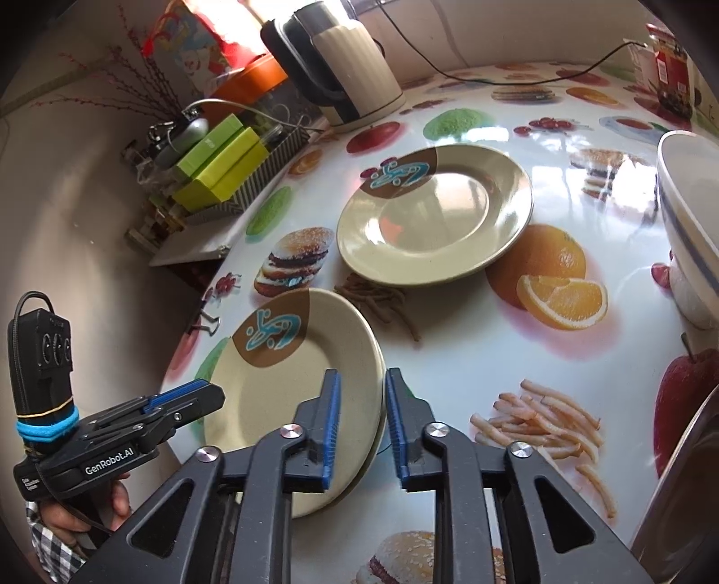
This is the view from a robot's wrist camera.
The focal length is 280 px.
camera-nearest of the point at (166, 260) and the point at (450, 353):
the point at (450, 353)
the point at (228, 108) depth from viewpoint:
0.426 m
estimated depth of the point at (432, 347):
0.147 m
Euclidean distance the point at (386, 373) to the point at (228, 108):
0.611 m
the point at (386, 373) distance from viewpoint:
0.118 m
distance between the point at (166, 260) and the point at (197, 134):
0.383 m
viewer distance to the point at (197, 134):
0.392 m
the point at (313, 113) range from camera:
0.555 m
